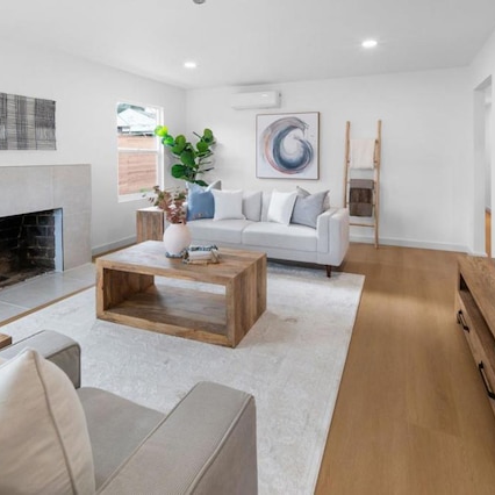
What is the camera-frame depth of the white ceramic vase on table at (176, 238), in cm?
315.4
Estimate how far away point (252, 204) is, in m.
5.000
